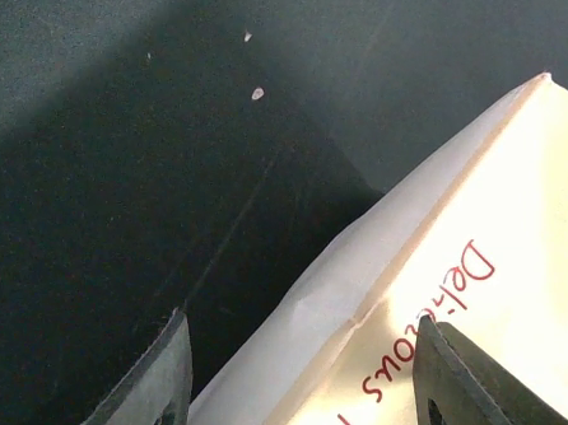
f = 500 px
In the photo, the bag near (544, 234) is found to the right of the gripper.
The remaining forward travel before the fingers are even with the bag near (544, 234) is 0.8 in.
